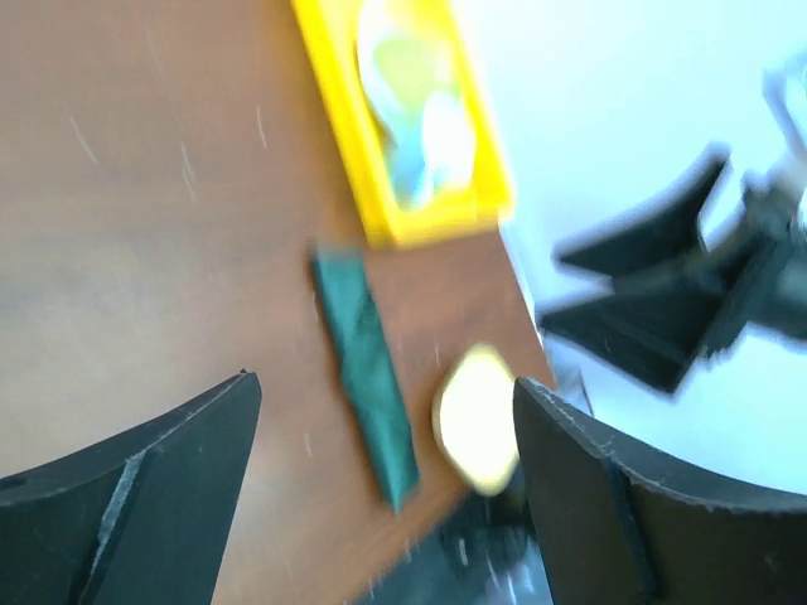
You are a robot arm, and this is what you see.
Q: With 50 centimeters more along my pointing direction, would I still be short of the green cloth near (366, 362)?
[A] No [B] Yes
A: [A] No
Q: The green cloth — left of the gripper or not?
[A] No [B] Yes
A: [B] Yes
